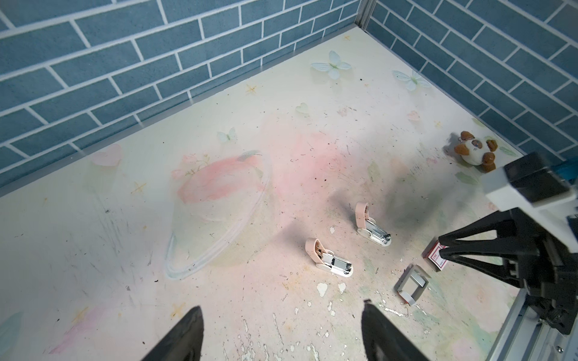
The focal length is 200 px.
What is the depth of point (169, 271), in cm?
33.0
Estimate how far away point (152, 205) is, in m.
0.37
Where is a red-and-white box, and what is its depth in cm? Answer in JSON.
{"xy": [432, 254], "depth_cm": 38.1}
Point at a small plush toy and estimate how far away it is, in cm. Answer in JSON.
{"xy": [476, 152], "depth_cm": 46.4}
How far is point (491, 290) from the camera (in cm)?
37.8
